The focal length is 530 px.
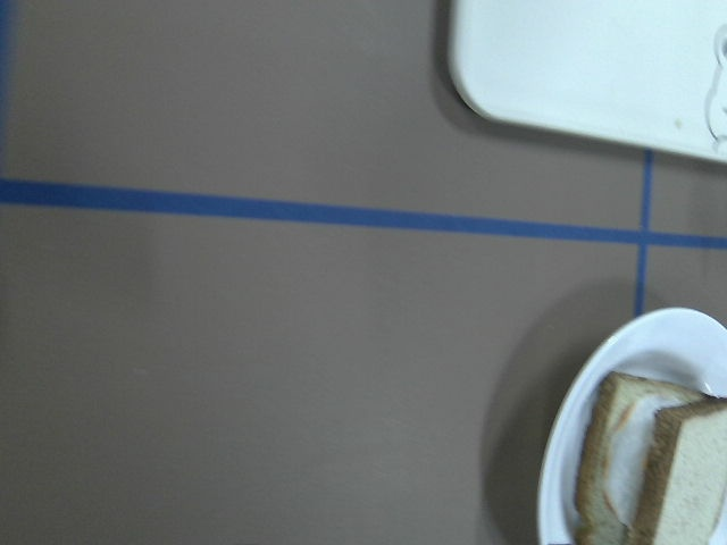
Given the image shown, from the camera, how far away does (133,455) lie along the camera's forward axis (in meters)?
0.236

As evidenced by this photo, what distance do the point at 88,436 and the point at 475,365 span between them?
0.689 ft

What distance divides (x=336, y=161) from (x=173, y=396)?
0.460 feet

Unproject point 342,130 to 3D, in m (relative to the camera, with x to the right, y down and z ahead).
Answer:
(-0.011, -0.076, 0.275)

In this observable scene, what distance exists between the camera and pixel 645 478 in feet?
1.077

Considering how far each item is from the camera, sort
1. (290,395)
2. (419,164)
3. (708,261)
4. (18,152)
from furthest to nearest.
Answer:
(708,261)
(419,164)
(290,395)
(18,152)

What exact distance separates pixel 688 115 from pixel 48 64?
42.2 cm

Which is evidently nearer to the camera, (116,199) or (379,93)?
(116,199)

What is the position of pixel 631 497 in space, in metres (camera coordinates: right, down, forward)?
(0.176, 0.147, 0.348)

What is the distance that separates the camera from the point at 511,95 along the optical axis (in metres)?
0.323

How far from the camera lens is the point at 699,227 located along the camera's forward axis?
0.419m

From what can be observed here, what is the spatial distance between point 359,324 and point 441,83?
14.4cm

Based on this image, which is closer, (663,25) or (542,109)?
(542,109)

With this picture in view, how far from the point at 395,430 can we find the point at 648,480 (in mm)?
165

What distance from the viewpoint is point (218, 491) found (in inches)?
10.02

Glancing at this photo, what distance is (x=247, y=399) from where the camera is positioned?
0.259m

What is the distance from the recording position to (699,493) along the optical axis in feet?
1.123

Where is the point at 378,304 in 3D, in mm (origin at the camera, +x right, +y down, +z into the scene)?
(8, 16, 290)

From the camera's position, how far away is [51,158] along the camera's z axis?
0.217 m

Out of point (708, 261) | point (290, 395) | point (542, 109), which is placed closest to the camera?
point (290, 395)

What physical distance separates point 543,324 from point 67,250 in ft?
0.904

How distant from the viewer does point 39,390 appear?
0.218 meters

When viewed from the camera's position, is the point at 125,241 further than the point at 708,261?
No
